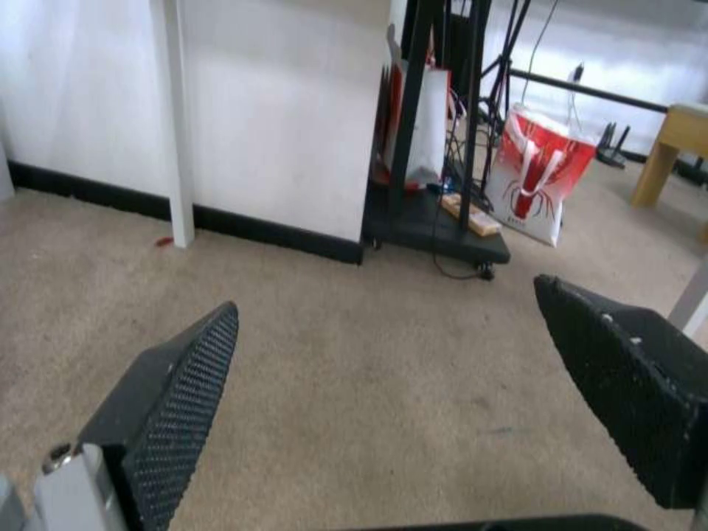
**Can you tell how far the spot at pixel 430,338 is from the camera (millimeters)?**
Approx. 786 mm.

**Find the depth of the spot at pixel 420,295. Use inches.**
Approx. 35.3 in.

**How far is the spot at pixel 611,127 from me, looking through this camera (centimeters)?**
Approx. 267.1 cm.

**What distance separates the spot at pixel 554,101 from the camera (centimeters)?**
Approx. 264.3 cm.

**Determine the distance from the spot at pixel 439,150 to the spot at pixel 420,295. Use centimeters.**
Approx. 36.7 cm.

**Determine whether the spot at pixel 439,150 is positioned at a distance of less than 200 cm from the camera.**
Yes.

